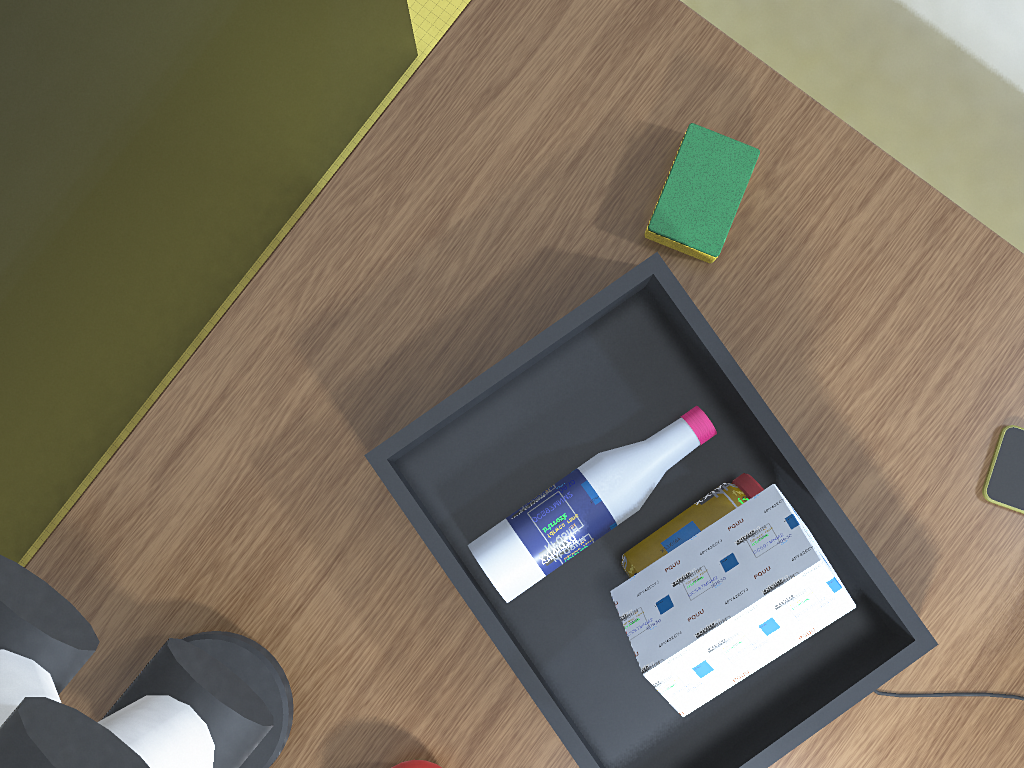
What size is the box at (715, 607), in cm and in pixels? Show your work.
True size ≈ 16.3 cm
Edge pixels: (636, 658), (816, 544)
Size in the image = sqrt((816 - 636)^2 + (658 - 544)^2) = 213 px
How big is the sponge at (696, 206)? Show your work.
True size ≈ 10.8 cm
Edge pixels: (679, 250), (725, 136)
Size in the image = sqrt((725 - 679)^2 + (250 - 136)^2) = 123 px
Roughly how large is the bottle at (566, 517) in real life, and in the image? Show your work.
True size ≈ 23.2 cm
Edge pixels: (486, 574), (708, 418)
Size in the image = sqrt((708 - 486)^2 + (574 - 418)^2) = 271 px
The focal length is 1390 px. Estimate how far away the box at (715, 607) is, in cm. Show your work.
Distance from the camera = focal length * true size / size in the image = 1390 * 16.3 / 213 = 106.4 cm
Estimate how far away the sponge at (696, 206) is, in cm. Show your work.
Distance from the camera = focal length * true size / size in the image = 1390 * 10.8 / 123 = 122.0 cm
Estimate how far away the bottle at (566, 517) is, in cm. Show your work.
Distance from the camera = focal length * true size / size in the image = 1390 * 23.2 / 271 = 119.0 cm
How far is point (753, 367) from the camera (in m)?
1.239
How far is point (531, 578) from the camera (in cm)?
117.2
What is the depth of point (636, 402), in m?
1.233
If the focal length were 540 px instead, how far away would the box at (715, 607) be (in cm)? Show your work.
Distance from the camera = focal length * true size / size in the image = 540 * 16.3 / 213 = 41.3 cm
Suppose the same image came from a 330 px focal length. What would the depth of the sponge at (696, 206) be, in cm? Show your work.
Distance from the camera = focal length * true size / size in the image = 330 * 10.8 / 123 = 29.0 cm
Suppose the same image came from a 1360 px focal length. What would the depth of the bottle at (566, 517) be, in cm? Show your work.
Distance from the camera = focal length * true size / size in the image = 1360 * 23.2 / 271 = 116.4 cm
